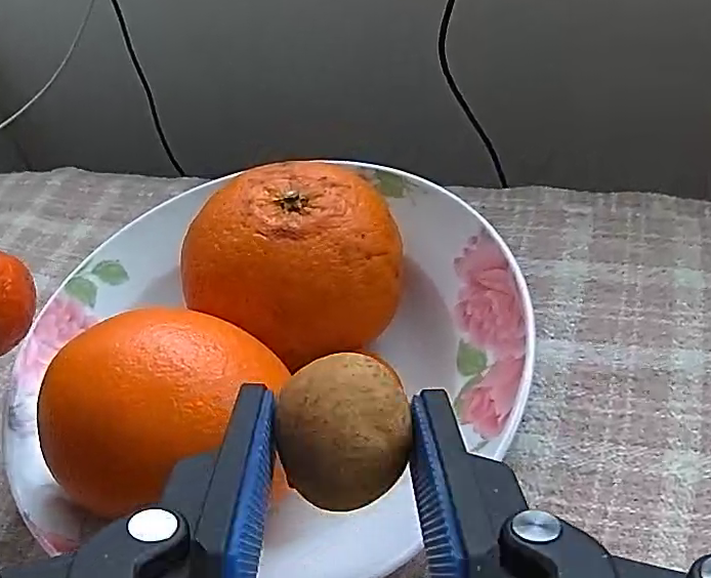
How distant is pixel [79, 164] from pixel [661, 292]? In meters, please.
Straight line: 0.517 m.
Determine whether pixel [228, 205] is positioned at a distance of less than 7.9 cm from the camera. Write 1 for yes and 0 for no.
0
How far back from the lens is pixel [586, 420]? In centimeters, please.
Close to 18.8 cm.
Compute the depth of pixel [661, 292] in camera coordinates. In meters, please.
0.215 m, roughly.
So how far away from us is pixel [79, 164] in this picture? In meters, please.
Roughly 0.550 m from the viewpoint.
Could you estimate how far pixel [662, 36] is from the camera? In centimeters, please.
Somewhere near 30.3 cm.
